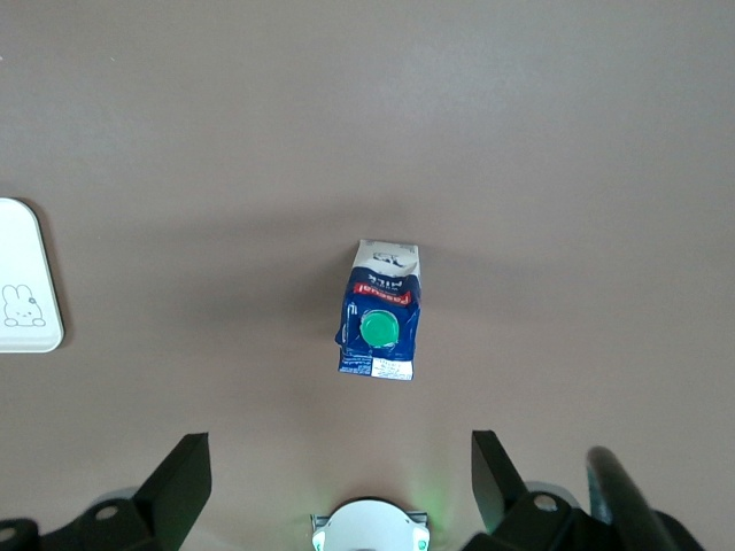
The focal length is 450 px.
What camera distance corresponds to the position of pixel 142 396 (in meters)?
0.661

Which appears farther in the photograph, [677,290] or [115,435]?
[115,435]

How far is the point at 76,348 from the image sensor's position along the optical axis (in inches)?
25.24

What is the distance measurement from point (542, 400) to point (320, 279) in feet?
1.174

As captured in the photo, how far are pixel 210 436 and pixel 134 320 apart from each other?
210mm

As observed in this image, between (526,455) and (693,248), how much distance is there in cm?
36.5

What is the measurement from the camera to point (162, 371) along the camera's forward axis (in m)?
0.646

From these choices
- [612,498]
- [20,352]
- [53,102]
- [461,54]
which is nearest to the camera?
[612,498]

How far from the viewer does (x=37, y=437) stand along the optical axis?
693mm

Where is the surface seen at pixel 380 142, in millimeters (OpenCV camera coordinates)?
(12, -162, 536)

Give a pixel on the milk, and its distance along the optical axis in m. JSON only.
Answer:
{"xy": [381, 311], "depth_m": 0.393}

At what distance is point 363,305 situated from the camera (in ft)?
1.308

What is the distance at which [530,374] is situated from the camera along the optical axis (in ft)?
2.034

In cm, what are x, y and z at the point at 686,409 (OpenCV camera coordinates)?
(44.9, 18.8, 62.6)

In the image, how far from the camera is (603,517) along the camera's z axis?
0.108 metres

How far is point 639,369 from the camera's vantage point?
61.0 cm

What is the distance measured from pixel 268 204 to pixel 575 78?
15.52 inches

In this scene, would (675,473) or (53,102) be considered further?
(675,473)
